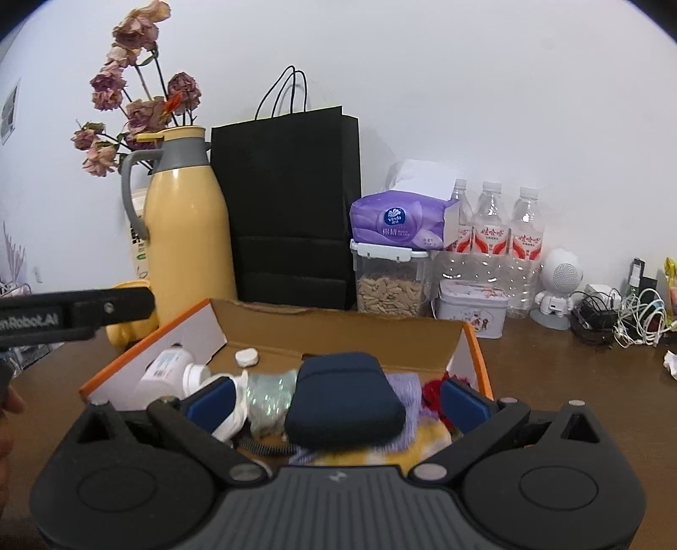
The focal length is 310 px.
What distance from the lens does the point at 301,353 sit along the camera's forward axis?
0.397 meters

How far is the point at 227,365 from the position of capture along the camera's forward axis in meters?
0.377

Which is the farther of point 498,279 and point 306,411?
point 498,279

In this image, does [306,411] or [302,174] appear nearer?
[306,411]

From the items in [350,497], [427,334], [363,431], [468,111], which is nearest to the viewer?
[350,497]

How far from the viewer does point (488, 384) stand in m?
0.218

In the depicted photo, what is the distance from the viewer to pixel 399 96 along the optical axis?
1.486 ft

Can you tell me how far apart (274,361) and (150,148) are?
16.44 inches

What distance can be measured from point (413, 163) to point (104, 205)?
0.886 m

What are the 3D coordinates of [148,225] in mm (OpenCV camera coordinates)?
(-268, -112, 373)

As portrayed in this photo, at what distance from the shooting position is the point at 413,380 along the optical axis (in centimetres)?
26.3

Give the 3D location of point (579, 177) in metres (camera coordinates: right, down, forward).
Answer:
(0.434, -0.231, 0.409)

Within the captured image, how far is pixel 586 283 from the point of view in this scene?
47.4 centimetres

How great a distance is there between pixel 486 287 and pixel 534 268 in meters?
0.104

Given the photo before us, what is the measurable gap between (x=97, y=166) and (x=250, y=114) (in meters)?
0.321

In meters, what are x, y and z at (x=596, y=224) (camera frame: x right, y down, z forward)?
(0.482, -0.151, 0.428)

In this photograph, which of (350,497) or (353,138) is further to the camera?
(353,138)

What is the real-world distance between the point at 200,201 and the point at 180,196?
1.18 inches

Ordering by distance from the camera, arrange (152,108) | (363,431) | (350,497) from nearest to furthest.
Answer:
1. (350,497)
2. (363,431)
3. (152,108)

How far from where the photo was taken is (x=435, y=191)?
0.422 metres

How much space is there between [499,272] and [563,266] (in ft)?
0.384

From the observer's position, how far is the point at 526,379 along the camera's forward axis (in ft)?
1.103

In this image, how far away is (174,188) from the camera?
0.368 meters
